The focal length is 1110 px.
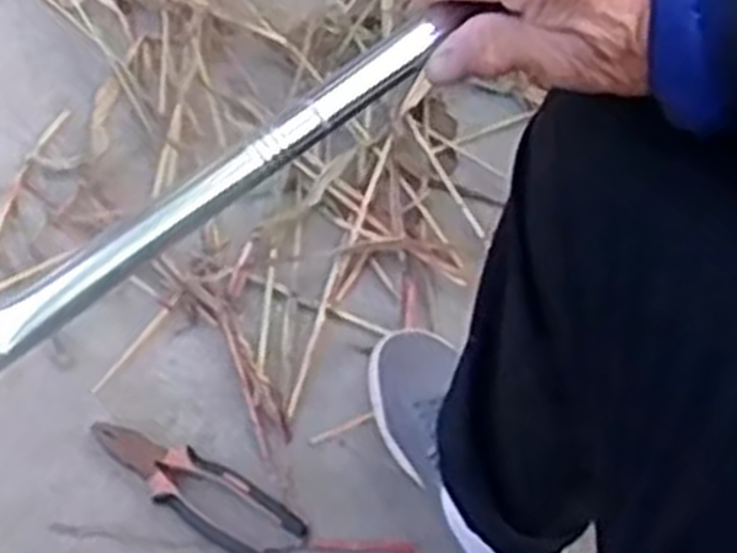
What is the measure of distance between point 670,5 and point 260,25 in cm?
71.1

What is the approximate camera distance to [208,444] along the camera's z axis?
943mm

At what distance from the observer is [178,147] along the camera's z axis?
105.4 cm

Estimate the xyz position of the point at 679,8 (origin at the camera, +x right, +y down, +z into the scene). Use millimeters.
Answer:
(122, -105, 439)

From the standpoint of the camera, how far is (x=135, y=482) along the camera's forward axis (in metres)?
0.916

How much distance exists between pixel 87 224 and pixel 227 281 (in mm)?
151

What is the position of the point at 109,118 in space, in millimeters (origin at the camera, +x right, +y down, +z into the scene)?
(-256, -156, 1083)

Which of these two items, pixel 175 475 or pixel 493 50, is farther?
pixel 175 475

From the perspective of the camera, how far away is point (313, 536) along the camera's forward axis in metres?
0.915

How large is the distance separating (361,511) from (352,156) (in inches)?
13.01

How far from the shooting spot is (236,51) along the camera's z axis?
1.109 metres

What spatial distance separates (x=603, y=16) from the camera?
0.433 m

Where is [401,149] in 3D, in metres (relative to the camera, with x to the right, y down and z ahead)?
(0.031, -0.120, 1.049)

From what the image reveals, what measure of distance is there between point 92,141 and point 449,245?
0.362m

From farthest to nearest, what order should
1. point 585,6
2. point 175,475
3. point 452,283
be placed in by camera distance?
point 452,283 → point 175,475 → point 585,6

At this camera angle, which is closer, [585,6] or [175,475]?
[585,6]

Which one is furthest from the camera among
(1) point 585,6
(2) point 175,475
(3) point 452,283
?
(3) point 452,283

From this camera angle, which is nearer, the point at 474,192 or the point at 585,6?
the point at 585,6

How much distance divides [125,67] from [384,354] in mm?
396

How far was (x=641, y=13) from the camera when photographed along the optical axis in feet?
1.445

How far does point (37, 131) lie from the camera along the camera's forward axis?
3.501ft

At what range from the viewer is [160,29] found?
3.669 feet

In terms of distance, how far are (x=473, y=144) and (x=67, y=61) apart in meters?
0.414
